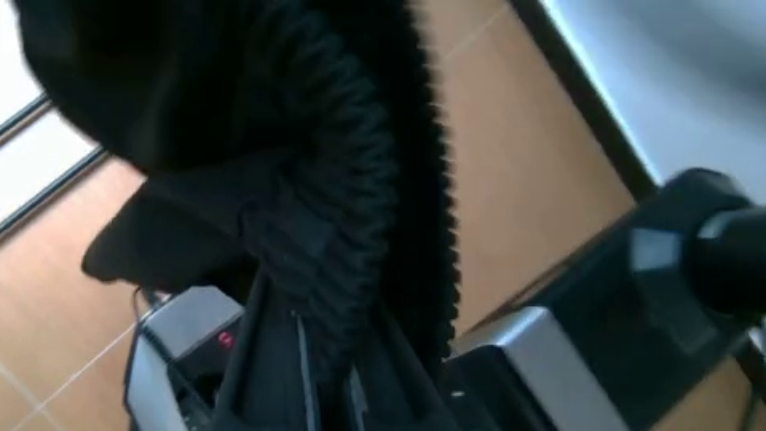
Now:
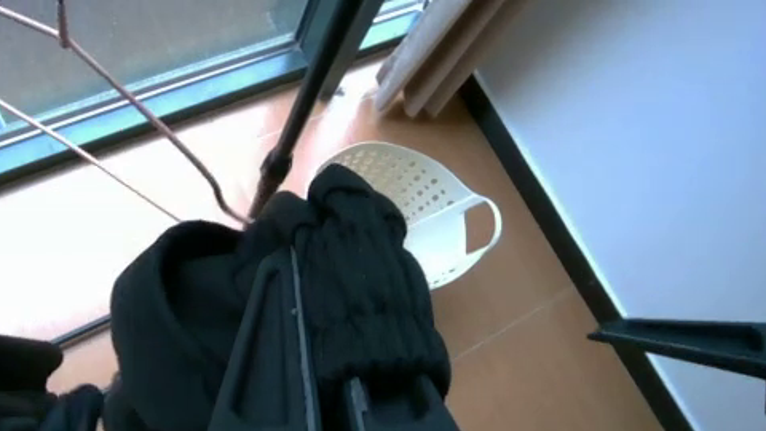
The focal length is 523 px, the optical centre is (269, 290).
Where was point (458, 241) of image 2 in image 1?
out of view
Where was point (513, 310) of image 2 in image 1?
[443, 44]
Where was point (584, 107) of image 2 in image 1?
out of view
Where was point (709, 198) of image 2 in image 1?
out of view
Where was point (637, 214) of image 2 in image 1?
out of view
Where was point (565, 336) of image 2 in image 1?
[500, 64]
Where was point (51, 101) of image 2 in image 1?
out of view
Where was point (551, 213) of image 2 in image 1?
out of view
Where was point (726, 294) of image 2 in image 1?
out of view
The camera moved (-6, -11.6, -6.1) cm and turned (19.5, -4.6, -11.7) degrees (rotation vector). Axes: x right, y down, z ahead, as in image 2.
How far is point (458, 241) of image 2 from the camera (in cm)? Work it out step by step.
Match in image 1: out of view, so can't triangulate
Depth ≈ 130.2 cm
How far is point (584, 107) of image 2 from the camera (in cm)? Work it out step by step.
Match in image 1: out of view, so can't triangulate
Depth ≈ 142.1 cm
